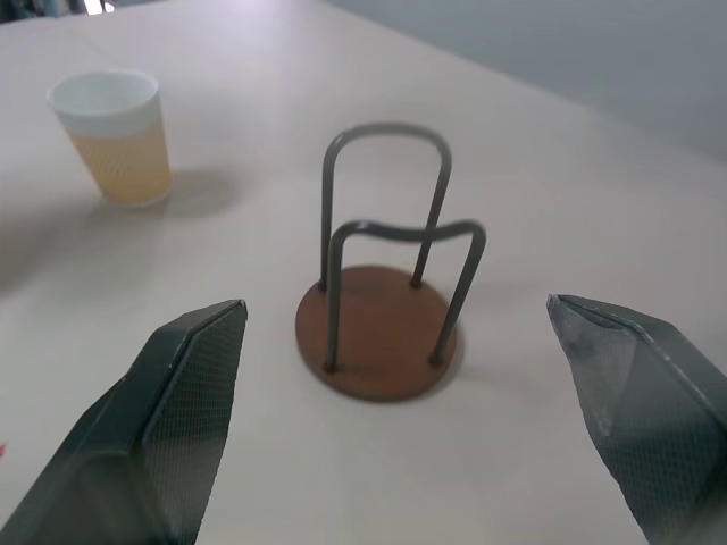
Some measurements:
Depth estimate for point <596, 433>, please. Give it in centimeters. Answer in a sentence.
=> Point <596, 433> lies at roughly 8.3 cm from the camera.
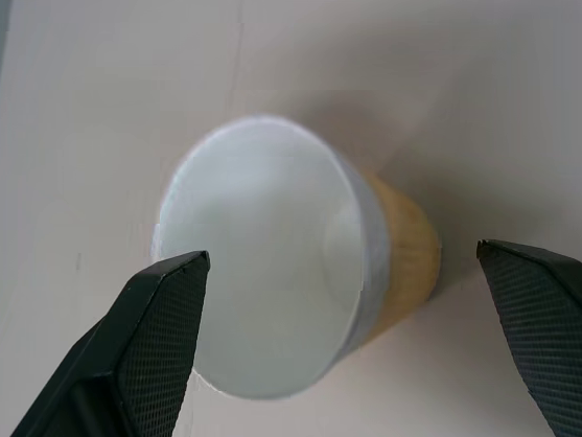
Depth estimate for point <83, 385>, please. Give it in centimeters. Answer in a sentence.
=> Point <83, 385> lies at roughly 5.8 cm from the camera.
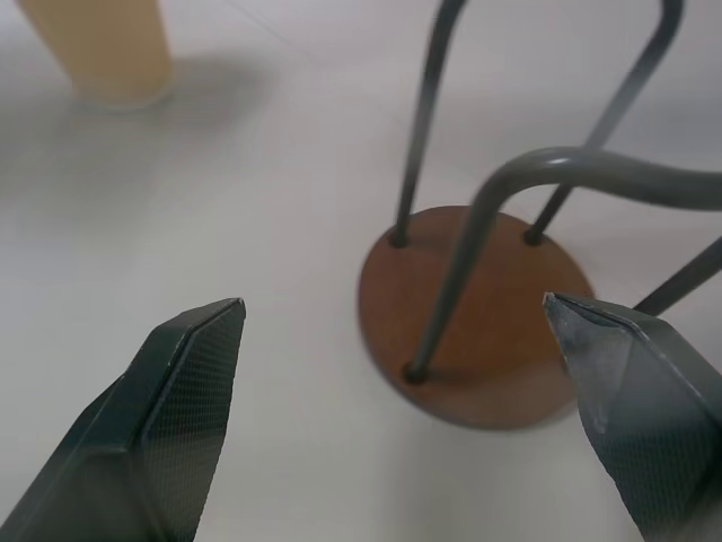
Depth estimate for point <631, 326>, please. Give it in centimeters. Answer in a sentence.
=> Point <631, 326> lies at roughly 7.5 cm from the camera.
